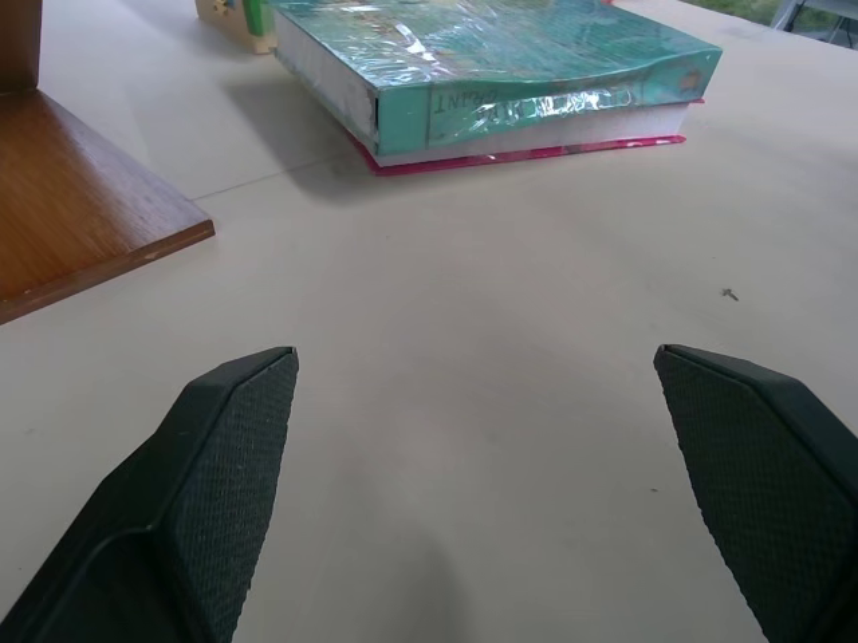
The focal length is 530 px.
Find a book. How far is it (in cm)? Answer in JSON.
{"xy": [496, 67], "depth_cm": 27.1}
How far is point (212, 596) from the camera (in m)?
0.06
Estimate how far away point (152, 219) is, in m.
0.21
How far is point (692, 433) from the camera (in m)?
0.09
